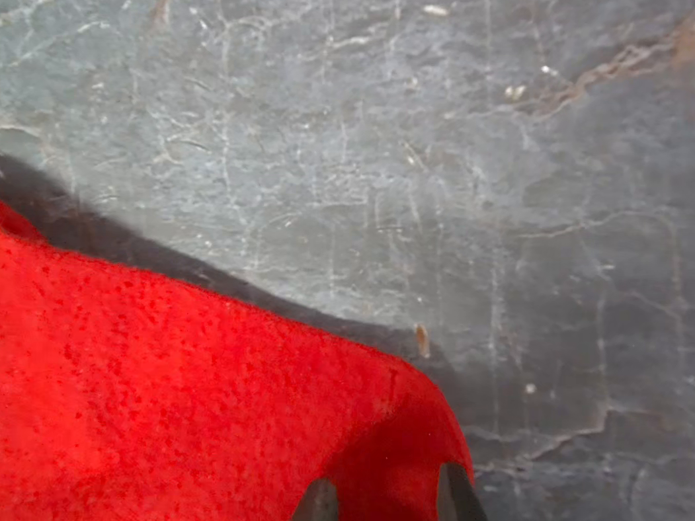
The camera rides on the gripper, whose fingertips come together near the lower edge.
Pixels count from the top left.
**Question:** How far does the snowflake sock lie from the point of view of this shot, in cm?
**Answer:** Its depth is about 10.8 centimetres.

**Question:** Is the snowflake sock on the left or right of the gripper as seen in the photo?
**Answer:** Left, judging by the image.

